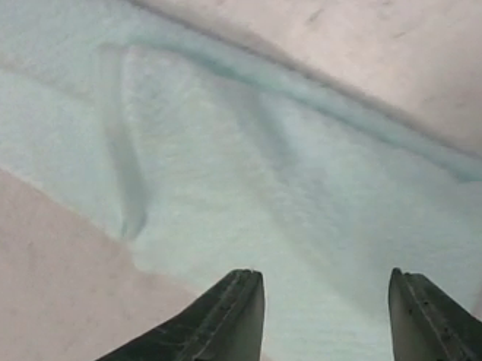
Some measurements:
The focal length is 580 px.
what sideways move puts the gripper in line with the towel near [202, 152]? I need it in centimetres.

left: 5.1

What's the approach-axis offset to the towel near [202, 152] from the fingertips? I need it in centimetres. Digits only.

9.4

